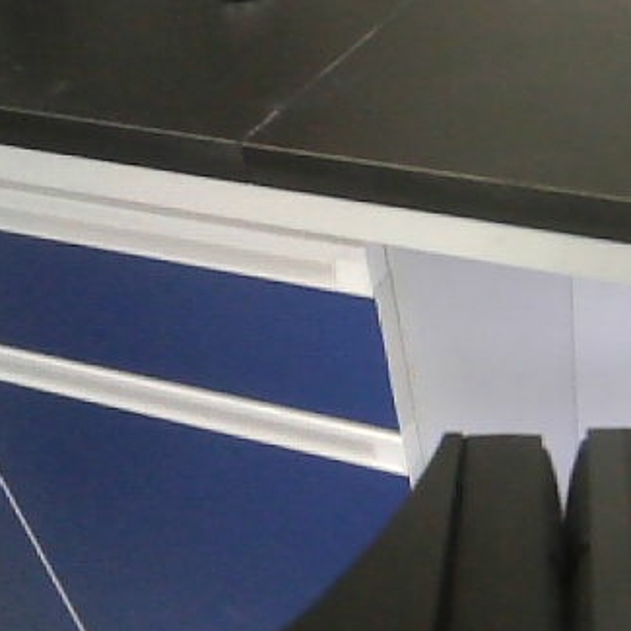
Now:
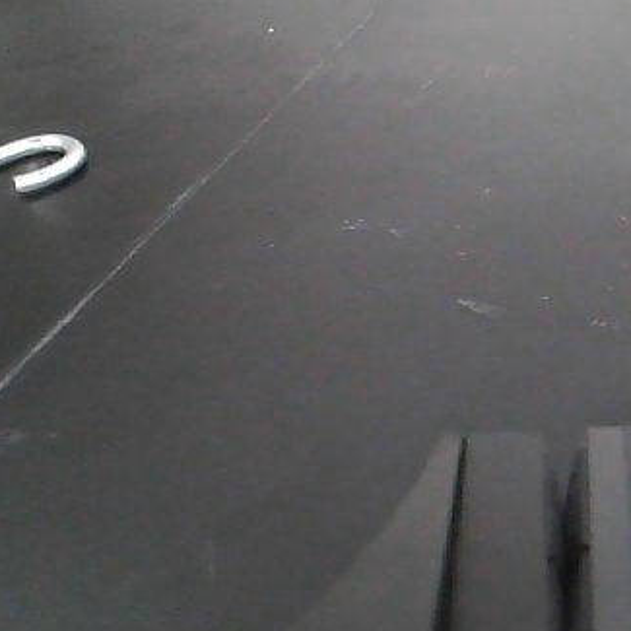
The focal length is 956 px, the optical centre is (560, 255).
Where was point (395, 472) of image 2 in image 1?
[583, 97]
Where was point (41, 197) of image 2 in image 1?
out of view
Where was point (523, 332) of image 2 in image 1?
out of view
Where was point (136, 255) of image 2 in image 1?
[403, 9]
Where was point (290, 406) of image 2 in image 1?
[516, 72]
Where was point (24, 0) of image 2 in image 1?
out of view
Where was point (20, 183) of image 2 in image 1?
out of view
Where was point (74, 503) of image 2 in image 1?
[403, 102]
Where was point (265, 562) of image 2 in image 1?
[516, 124]
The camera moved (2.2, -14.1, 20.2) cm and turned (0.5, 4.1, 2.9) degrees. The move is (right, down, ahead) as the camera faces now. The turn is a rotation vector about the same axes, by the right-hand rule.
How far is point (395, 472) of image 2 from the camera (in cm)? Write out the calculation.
Match in image 1: (583, 97)
Lens distortion: small
Corrected for the turn = (583, 97) rotated by (-0.5, -4.1, -2.9) degrees = (507, 106)
Shift in y = 106 − 472 = -366 px
Pixels from centre = 106 − 255 = -149 px
Depth = (focal length × move down − pixels from centre × move ahead) / shift = (956 × (-14.1) − (-149) × 20.2) / (-366) = (-13479.6 − (-3009.8)) / (-366) = -10469.8 / (-366) = 28.6 cm
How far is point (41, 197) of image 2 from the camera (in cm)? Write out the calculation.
Match in image 1: out of view, so can't triangulate
Depth by eye ≈ 42.4 cm
